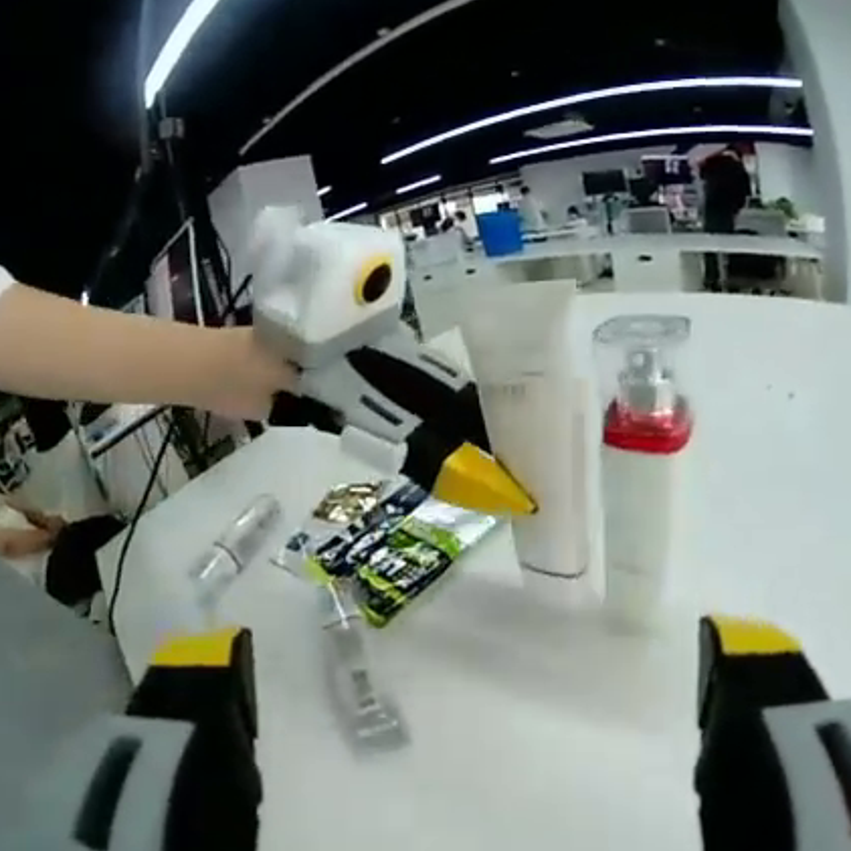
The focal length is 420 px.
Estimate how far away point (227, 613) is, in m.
0.285
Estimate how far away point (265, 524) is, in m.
0.370
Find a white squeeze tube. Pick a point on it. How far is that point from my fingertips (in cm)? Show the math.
Where the fingertips would meet: pixel (511, 612), depth ≈ 12.8 cm
White squeeze tube: pixel (512, 326), depth ≈ 17.2 cm
Ahead = object depth − fingertip depth = 17.2 − 12.8 = 4.4 cm
Right of the fingertips ≈ 0.4 cm
Down from the fingertips ≈ -10.3 cm
Straight-line distance = √(ahead² + right² + down²) = √(4.4² + 0.4² + (-10.3)²) = 11.2 cm
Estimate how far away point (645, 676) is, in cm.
18.6
